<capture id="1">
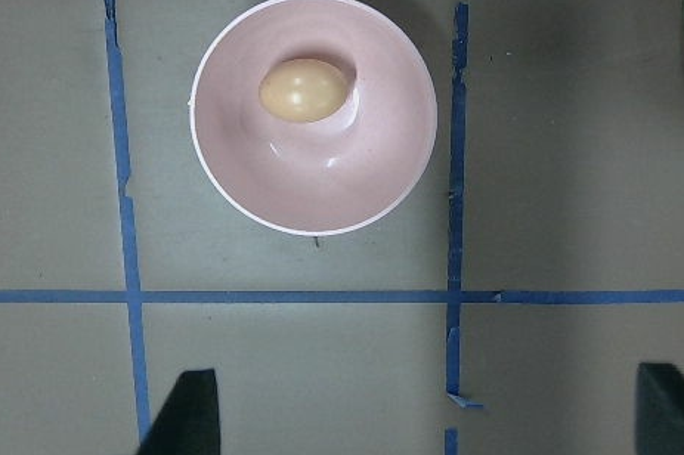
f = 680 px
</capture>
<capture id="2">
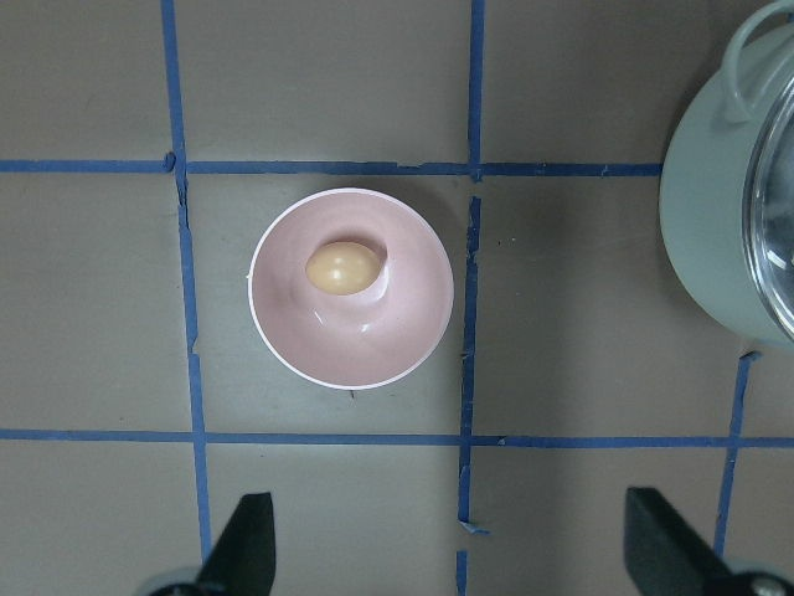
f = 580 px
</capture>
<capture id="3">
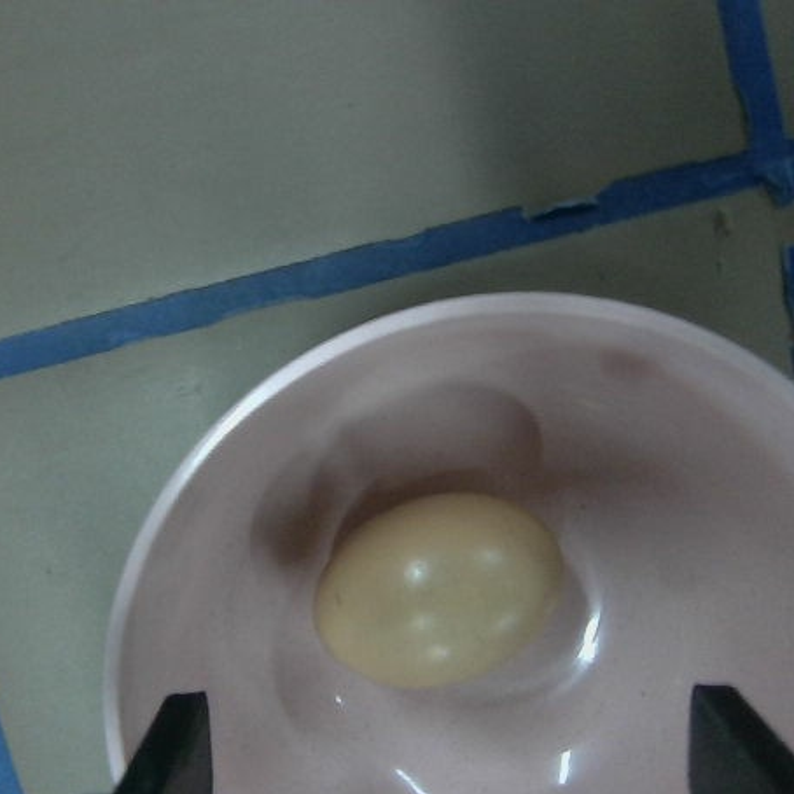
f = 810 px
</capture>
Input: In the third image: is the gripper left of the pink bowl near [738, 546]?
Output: yes
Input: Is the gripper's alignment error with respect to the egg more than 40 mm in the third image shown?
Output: no
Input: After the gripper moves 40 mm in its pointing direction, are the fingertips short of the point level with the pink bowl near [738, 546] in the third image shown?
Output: no
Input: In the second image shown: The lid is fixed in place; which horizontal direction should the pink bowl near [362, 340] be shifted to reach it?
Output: right
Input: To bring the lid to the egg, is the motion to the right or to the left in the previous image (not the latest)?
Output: left
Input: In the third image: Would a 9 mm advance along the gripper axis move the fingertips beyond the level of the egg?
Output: no
